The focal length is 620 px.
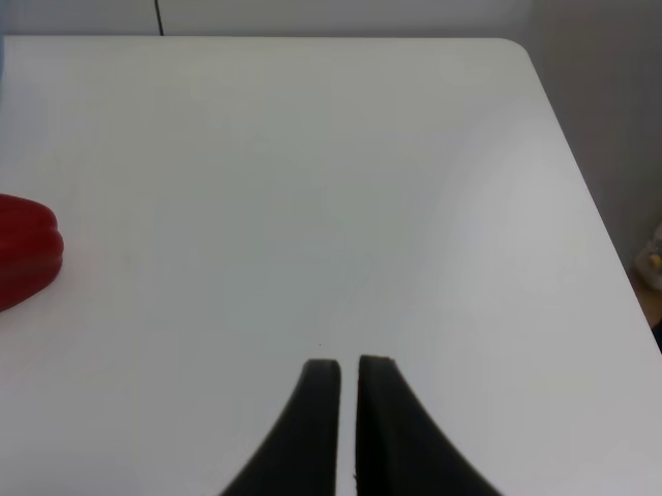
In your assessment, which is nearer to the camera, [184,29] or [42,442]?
[42,442]

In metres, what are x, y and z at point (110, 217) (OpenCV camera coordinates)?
(-0.176, -0.028, 0.505)

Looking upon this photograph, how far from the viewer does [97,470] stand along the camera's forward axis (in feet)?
1.229

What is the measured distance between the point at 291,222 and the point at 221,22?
285 millimetres

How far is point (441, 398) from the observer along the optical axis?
414 mm

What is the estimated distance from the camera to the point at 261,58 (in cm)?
66.1

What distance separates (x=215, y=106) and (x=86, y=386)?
0.304m

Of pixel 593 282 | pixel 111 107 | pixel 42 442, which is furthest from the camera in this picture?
pixel 111 107

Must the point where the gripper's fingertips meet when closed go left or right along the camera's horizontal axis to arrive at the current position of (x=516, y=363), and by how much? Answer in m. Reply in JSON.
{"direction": "right", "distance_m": 0.126}

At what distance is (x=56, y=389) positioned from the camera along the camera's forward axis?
408mm

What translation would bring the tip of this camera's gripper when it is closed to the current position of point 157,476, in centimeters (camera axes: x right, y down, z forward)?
(-10.6, 10.3, 25.4)

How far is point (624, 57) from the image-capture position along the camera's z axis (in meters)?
0.759

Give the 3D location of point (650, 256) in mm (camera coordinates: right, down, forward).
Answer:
(569, 8, 1115)

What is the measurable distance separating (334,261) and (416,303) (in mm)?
71

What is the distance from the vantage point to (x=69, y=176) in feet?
1.751

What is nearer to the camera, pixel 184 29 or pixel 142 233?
pixel 142 233

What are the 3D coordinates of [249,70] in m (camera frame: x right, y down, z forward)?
(-0.081, -0.187, 0.644)

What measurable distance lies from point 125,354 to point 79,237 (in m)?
0.119

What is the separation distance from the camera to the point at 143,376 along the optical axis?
0.415 metres

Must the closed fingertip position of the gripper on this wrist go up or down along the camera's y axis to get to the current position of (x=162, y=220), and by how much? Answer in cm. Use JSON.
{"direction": "up", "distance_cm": 5.6}

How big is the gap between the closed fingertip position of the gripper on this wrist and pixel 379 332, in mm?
328

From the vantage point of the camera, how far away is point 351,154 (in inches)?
22.37

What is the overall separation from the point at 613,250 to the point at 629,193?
0.535 meters

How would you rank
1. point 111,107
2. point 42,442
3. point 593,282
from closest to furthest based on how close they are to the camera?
point 42,442 → point 593,282 → point 111,107

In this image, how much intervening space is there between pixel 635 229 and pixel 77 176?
0.899 metres

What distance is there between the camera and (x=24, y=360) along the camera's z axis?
421 millimetres
